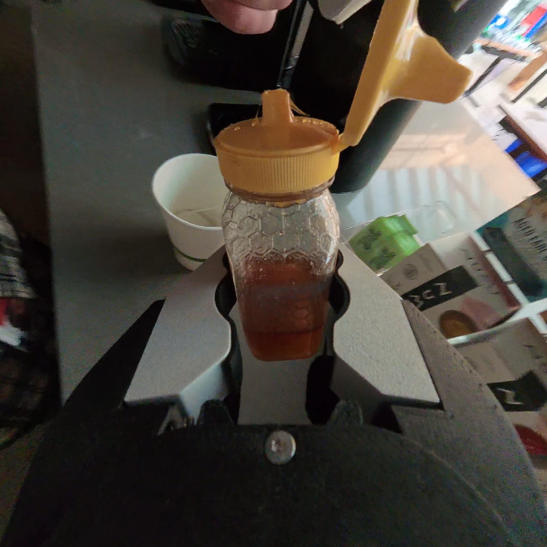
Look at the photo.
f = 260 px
Prompt: Please tell me whether the point at 326,262 or the point at 163,257 is farther from the camera.
Response: the point at 163,257

Prompt: quick check: the point at 25,100 or the point at 298,127 closer to cam?
Response: the point at 298,127

Prompt: how about the point at 51,314, is it farther than 20 cm from the camera
(Y/N)
Response: Y

